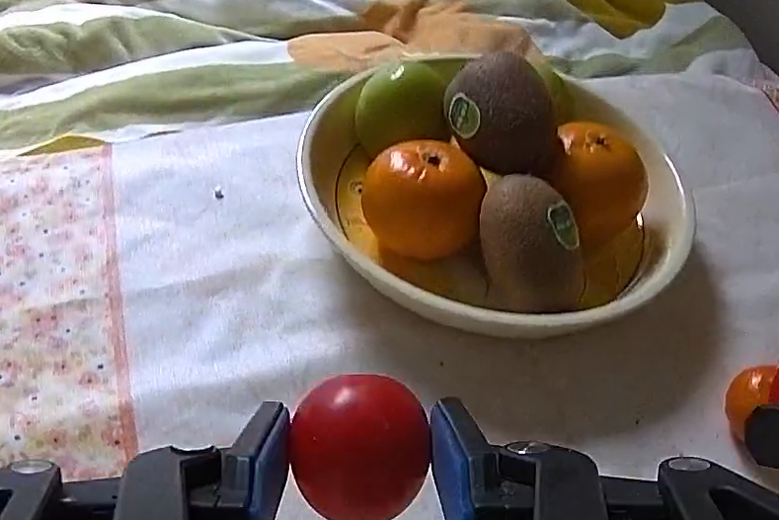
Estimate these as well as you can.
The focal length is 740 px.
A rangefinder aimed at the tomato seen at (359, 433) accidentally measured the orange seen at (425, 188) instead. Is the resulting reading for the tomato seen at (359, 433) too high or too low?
too high

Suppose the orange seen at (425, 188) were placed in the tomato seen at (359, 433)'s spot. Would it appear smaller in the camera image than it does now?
no

